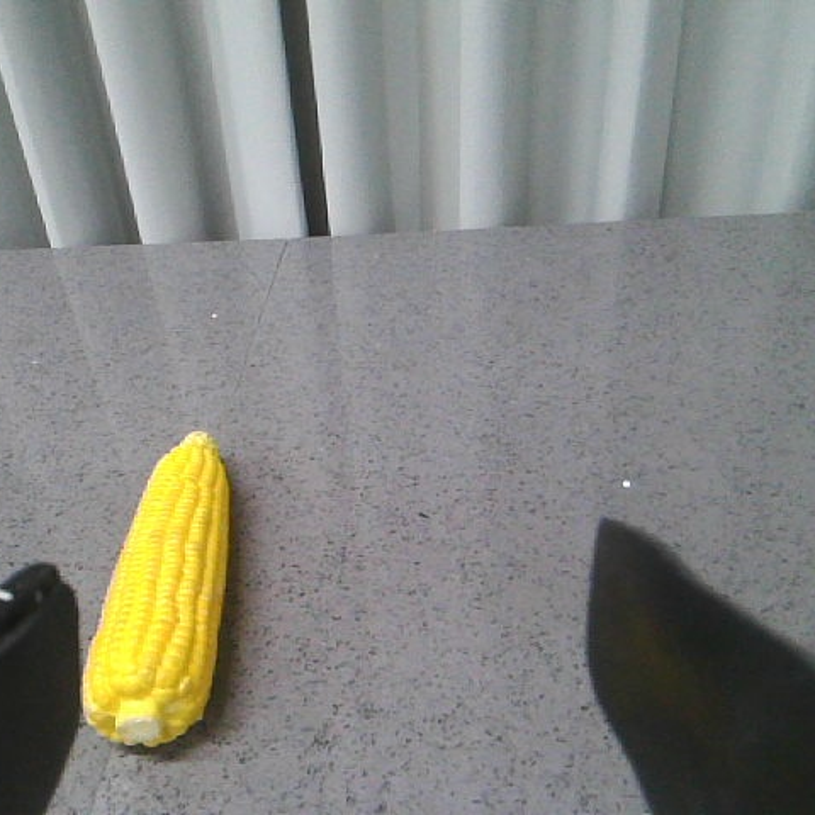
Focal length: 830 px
In the real world, how wide is the corn near <160, 586>? Reply in plain English. I'd estimate 49 mm.
Can you tell how far the corn near <160, 586> is from the camera? Reply in plain English. I'd say 341 mm.
